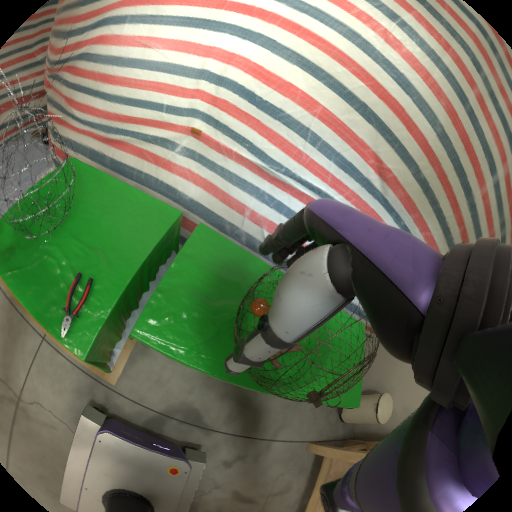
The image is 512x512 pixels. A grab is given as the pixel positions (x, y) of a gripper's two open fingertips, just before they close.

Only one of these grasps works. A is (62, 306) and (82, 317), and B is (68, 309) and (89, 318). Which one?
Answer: A

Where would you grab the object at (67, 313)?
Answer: [[63, 294], [85, 310]]

